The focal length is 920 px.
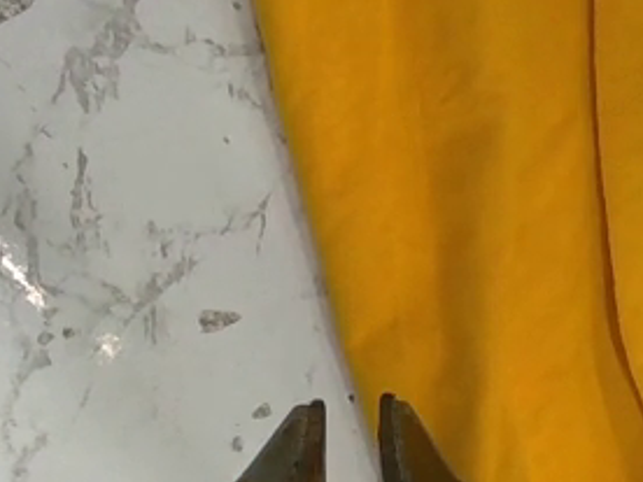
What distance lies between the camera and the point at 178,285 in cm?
23.5

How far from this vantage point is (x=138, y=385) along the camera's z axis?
0.24 m

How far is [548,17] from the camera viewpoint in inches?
9.35

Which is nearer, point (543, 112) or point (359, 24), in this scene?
point (359, 24)

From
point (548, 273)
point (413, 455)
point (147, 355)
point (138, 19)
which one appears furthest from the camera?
point (548, 273)

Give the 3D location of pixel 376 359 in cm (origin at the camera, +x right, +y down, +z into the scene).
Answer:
(1.6, 3.4, 25.9)

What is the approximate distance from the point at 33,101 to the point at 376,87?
8.0 centimetres

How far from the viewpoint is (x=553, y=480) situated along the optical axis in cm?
30.6

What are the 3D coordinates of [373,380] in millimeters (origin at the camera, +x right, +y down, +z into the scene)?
(15, 40, 261)

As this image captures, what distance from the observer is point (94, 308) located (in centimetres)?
22.9

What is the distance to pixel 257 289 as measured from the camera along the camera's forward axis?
0.24m

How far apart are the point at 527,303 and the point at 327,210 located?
0.07 meters

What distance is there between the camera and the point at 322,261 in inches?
9.53

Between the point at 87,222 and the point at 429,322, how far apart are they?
0.10 m

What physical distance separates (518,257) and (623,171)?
4.0 centimetres

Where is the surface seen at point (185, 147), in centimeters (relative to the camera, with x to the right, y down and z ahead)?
(-3.2, -2.2, 22.2)

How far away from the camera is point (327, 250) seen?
0.787 feet

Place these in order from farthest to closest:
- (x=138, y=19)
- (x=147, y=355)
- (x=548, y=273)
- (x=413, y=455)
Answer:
1. (x=548, y=273)
2. (x=147, y=355)
3. (x=138, y=19)
4. (x=413, y=455)

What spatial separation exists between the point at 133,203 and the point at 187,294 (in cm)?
2.9

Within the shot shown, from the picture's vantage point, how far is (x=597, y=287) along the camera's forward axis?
0.28 meters

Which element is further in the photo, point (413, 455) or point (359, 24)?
point (359, 24)

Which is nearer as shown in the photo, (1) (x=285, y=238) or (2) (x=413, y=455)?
(2) (x=413, y=455)

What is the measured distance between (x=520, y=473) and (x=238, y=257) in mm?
128
